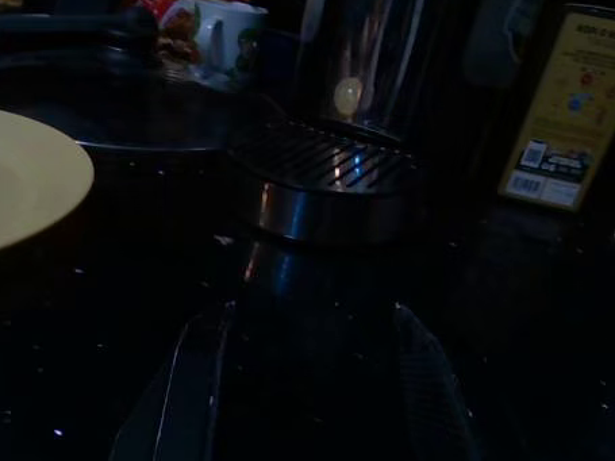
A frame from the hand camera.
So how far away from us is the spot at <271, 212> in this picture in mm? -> It's 306mm away.
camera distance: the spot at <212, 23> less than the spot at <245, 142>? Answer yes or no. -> no
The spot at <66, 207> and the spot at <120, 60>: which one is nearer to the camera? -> The spot at <66, 207> is the nearer one.
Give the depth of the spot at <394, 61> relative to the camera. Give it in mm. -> Depth: 362mm.
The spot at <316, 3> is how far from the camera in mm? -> Roughly 388mm from the viewpoint.
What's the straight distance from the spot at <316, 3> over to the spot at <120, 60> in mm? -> Straight line: 174mm.
